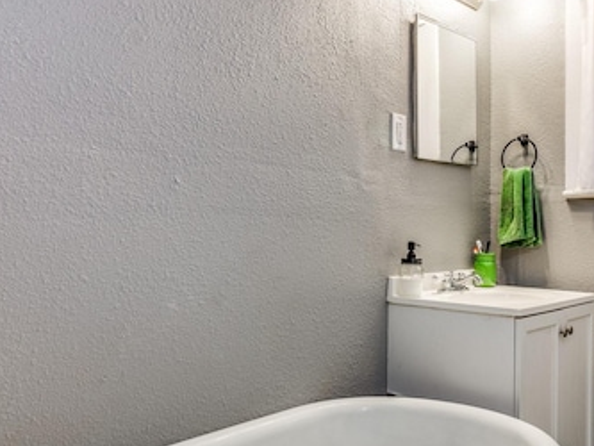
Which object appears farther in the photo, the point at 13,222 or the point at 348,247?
the point at 348,247

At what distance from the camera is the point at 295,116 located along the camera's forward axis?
67.6 inches

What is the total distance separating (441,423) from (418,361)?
395mm

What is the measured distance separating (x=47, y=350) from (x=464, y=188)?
164cm

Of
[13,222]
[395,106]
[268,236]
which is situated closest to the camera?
[13,222]

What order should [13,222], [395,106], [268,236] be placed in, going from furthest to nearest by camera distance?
[395,106] > [268,236] > [13,222]

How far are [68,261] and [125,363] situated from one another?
277mm

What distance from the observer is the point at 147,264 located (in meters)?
1.42

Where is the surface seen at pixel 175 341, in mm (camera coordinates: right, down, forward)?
(-302, 309, 1454)

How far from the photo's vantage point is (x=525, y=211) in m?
2.09

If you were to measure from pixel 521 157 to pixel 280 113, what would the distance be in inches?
45.1

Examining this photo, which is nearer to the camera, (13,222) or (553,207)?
(13,222)

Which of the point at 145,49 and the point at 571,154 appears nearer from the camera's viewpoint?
the point at 145,49

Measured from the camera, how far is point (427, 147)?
2080 millimetres

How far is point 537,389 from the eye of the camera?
158 centimetres

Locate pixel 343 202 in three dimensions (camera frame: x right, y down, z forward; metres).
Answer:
(0.16, -0.07, 1.82)

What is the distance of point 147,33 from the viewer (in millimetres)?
1450

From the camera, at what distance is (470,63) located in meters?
2.25

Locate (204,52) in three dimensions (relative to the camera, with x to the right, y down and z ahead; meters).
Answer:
(-0.23, -0.45, 1.54)

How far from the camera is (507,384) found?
1520 mm

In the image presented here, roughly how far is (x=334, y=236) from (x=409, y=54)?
2.61ft

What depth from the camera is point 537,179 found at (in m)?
2.15

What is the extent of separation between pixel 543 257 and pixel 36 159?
1806 mm
